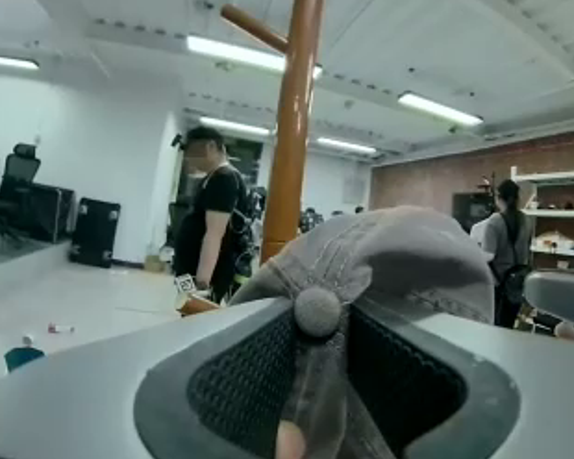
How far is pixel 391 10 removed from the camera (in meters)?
1.641

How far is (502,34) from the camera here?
1.539 m

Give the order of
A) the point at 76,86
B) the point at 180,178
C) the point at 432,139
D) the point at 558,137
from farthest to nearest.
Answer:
1. the point at 180,178
2. the point at 432,139
3. the point at 76,86
4. the point at 558,137

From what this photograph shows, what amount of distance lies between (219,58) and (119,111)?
78.00 inches

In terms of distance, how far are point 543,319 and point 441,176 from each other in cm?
283.2

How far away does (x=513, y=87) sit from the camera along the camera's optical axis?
2.303 m

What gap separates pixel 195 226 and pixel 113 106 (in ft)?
10.662

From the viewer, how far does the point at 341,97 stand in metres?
3.439

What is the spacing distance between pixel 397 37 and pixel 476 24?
0.718 meters

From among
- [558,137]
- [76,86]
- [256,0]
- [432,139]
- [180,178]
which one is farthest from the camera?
[180,178]

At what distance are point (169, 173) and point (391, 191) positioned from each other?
3963 millimetres

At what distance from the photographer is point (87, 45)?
95.69 inches

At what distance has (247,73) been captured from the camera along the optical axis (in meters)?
3.140

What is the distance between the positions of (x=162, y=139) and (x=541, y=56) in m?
4.445

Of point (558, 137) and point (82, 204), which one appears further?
point (82, 204)

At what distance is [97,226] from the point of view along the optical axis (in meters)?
3.578

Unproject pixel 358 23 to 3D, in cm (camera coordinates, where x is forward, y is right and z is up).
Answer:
(189.3, 58.4, 173.7)

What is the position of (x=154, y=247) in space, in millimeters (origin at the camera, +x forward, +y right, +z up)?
(4053, -1943, -306)

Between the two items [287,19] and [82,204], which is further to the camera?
[82,204]

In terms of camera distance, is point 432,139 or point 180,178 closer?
point 432,139

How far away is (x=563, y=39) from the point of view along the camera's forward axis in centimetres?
132.3

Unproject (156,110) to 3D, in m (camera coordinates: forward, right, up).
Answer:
(3.539, -1.880, 1.596)

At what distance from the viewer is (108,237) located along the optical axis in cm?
363.6
